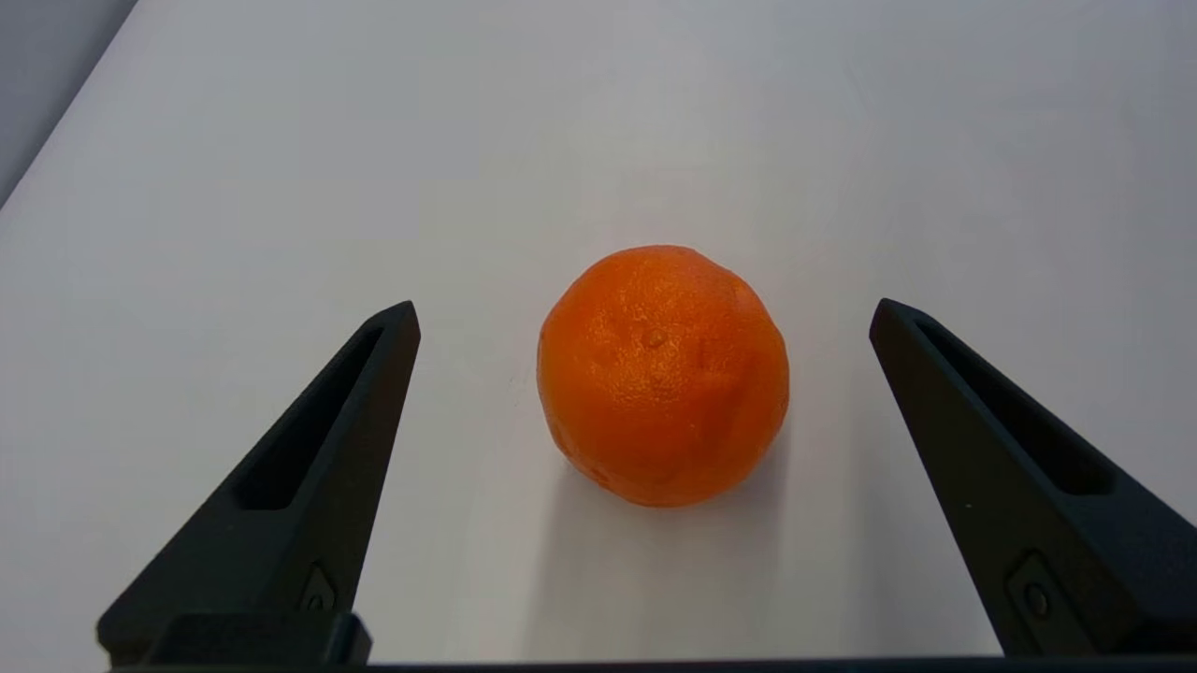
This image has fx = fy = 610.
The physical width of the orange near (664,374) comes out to 0.070 m.
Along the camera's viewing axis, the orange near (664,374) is 0.148 m out.
